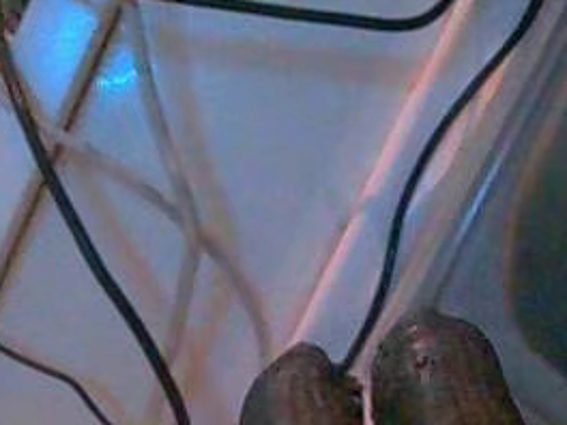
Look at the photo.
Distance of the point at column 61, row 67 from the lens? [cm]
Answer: 45.0 cm
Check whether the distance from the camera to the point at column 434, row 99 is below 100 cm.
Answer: yep
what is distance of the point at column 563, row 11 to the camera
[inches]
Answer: 16.5 in
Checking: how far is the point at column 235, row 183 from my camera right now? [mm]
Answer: 481 mm
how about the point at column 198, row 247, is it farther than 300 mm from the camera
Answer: yep
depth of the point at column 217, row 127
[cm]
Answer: 47.9 cm
